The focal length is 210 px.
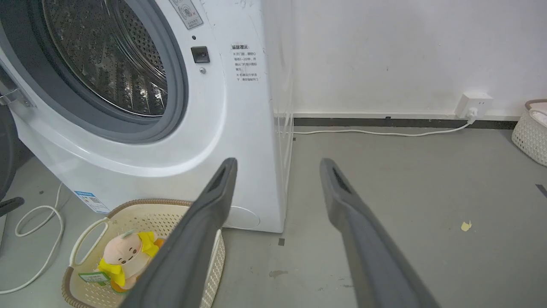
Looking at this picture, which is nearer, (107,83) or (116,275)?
(116,275)

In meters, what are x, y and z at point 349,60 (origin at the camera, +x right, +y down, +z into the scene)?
(0.277, -0.324, 0.739)

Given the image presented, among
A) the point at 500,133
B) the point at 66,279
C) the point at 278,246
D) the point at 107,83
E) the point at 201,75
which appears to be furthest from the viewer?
the point at 500,133

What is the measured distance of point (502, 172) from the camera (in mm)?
662

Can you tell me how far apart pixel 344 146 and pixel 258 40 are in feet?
2.175

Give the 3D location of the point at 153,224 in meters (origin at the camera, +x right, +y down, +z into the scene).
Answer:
(-0.323, 0.199, 0.566)

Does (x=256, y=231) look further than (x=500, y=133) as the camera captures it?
No

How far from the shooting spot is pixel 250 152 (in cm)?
37.0

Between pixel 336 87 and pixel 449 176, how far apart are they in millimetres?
493

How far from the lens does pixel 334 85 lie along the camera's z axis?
0.806 m

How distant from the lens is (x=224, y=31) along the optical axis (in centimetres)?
24.8

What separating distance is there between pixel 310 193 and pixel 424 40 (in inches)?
24.61

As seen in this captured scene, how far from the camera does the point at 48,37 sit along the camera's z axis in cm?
38.3

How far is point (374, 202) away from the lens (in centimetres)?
63.2

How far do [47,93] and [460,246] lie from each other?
3.241 feet

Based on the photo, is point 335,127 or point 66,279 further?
point 335,127

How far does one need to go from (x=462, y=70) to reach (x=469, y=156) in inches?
12.05

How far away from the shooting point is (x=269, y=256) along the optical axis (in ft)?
1.784

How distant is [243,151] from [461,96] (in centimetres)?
88.6

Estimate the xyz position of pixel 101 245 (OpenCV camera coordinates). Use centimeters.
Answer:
(-39.4, 21.8, 46.9)

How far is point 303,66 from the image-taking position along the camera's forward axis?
78.0cm

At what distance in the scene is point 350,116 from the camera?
868 millimetres

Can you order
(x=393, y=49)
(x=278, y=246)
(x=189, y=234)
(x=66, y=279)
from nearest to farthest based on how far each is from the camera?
(x=189, y=234) → (x=66, y=279) → (x=278, y=246) → (x=393, y=49)
